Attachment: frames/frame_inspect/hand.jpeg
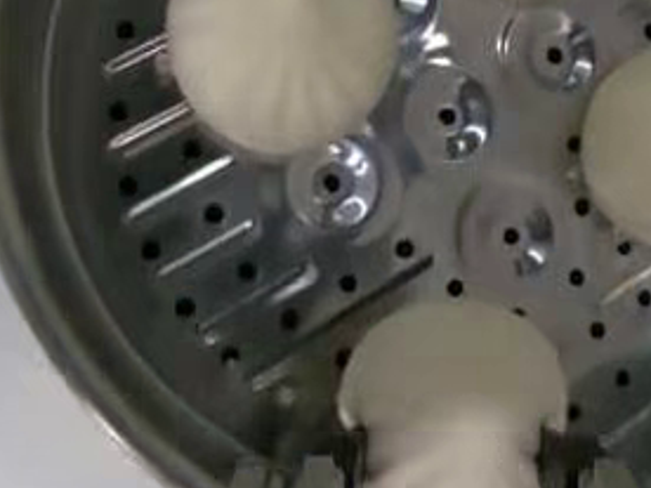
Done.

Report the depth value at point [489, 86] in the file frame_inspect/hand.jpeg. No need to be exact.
12 in
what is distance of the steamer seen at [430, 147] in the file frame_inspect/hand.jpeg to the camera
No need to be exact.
11 in
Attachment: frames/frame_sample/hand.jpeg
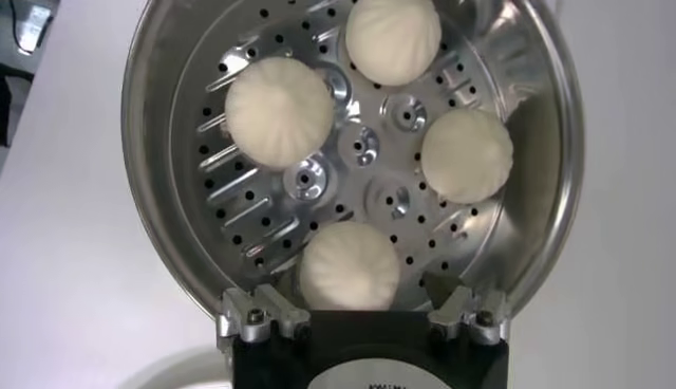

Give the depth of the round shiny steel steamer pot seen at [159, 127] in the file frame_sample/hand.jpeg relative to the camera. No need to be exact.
8 in
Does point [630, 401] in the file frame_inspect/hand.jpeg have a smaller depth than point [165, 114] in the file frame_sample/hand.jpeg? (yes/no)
No
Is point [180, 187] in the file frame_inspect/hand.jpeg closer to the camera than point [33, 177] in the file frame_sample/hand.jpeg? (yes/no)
Yes
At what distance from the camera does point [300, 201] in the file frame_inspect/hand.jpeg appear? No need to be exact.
11 in
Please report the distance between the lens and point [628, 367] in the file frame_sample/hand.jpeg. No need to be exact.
19 in
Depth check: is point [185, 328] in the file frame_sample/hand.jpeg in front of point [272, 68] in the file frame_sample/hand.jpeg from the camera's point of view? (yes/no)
No
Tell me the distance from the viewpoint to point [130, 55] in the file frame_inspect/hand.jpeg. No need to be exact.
11 in
